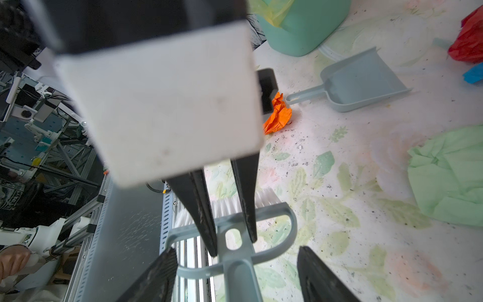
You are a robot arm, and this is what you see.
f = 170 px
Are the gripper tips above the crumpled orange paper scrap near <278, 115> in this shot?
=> No.
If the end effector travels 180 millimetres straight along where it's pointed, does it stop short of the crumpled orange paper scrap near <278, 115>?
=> Yes.
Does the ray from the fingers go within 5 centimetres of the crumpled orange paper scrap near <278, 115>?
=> No.
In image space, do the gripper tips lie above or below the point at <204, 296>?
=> Above.
